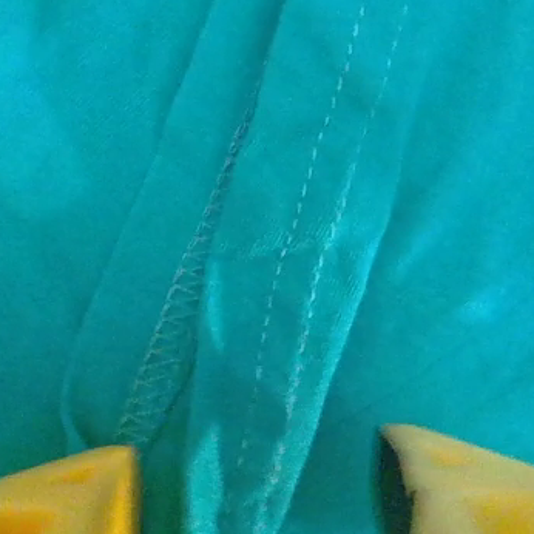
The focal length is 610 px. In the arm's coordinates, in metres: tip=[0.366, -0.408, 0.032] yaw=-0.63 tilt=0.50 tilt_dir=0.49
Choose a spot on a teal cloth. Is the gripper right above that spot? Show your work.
Teal cloth: pixel (221, 165)
Going straight down, the gripper lands at: (244, 440)
Offset right in the image ~ -0.004 m
Offset up in the image ~ 0.046 m
Image right, in the arm's axes = (cos(yaw), sin(yaw)) = (cos(-0.63), sin(-0.63)) = (0.808, -0.589)
Image up, in the arm's axes = (-sin(yaw), cos(yaw)) = (0.589, 0.808)
Move = offset right * image right + offset up * image up = -0.004 * (0.808, -0.589) + 0.046 * (0.589, 0.808) = (0.024, 0.040) m
Goal = tip + move = (0.366, -0.408) + (0.024, 0.040) = (0.390, -0.368) m
Length of the move = sqrt(0.024**2 + 0.040**2) = 0.047 m
Lined up (within 0.02 m)? 0.047 >= 0.02, so no
